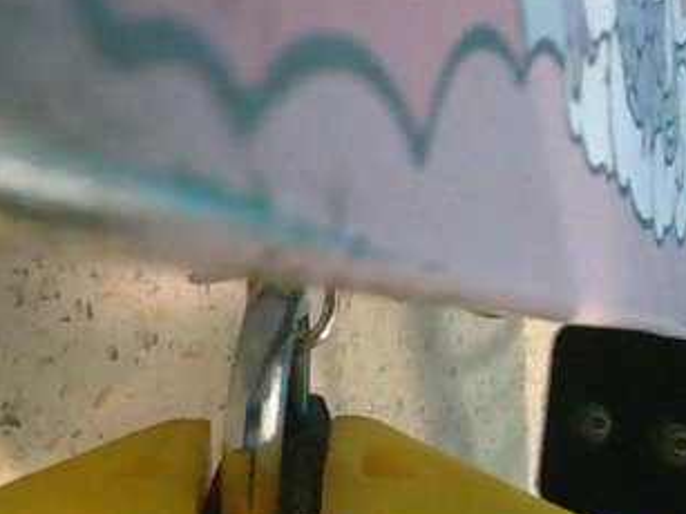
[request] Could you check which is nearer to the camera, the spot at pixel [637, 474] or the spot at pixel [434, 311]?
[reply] The spot at pixel [637, 474].
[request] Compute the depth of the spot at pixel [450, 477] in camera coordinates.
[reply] Around 8.1 centimetres.
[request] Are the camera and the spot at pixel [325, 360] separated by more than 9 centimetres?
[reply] Yep.
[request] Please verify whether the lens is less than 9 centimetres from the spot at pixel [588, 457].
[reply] Nope.
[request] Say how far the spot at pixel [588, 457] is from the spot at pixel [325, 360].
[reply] Around 5.9 centimetres.
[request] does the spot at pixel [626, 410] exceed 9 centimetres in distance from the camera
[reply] Yep.
